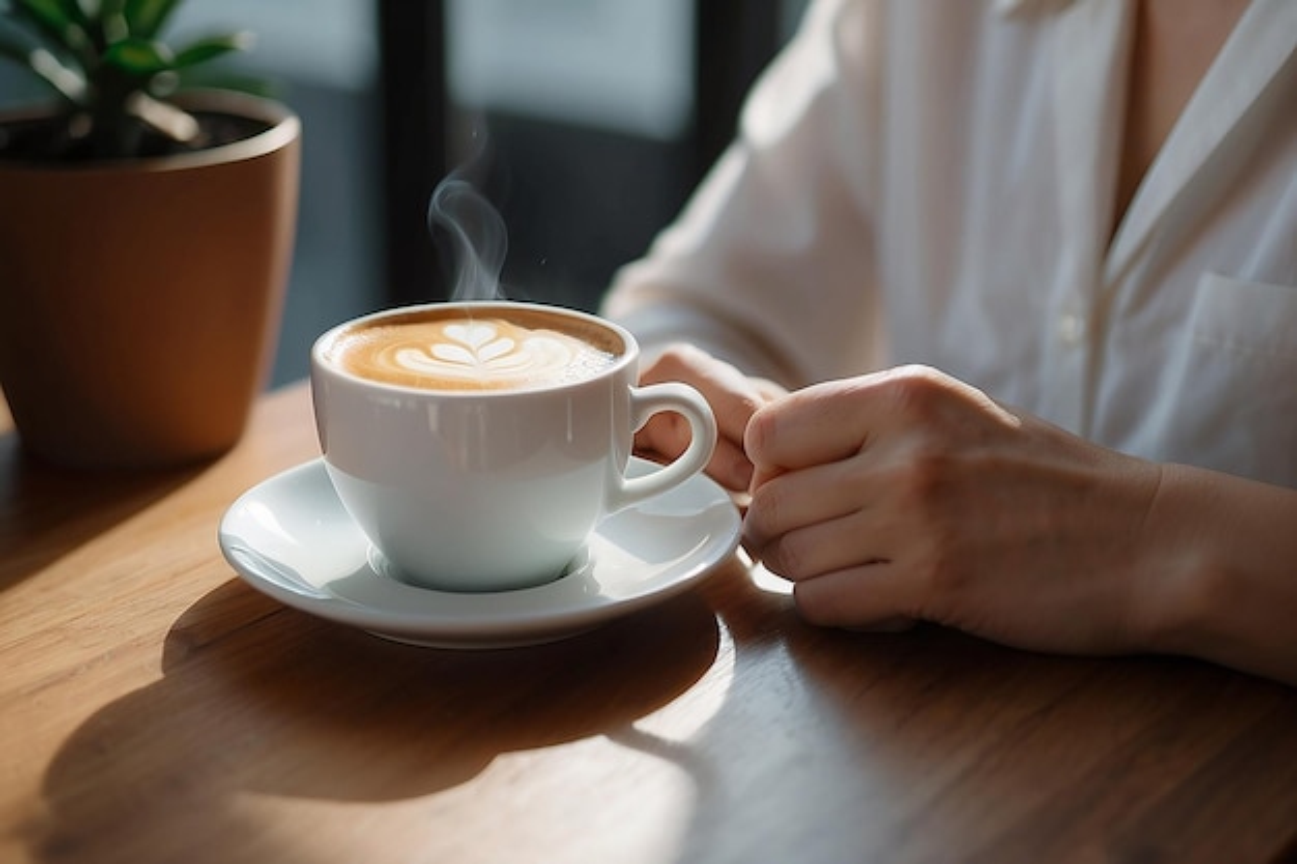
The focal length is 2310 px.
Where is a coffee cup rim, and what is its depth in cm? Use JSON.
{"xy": [452, 305], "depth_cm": 73.2}
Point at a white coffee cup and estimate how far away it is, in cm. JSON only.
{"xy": [490, 436], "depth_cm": 65.1}
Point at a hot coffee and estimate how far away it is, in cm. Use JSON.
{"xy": [473, 351], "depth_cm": 70.2}
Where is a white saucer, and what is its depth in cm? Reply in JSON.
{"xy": [373, 601], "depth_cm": 66.6}
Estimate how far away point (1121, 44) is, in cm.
87.7
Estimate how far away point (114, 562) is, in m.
0.730
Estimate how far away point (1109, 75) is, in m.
0.879
